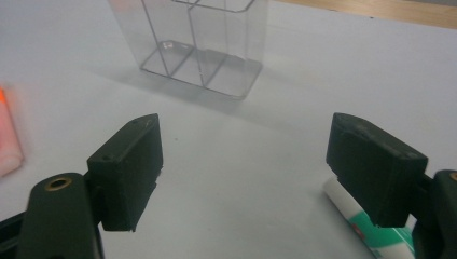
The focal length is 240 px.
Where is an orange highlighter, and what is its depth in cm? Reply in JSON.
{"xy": [12, 157], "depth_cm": 18.7}
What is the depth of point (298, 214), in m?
0.163
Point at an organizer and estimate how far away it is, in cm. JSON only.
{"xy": [195, 39], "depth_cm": 18.7}
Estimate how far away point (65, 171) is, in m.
0.190
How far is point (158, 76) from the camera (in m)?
0.249
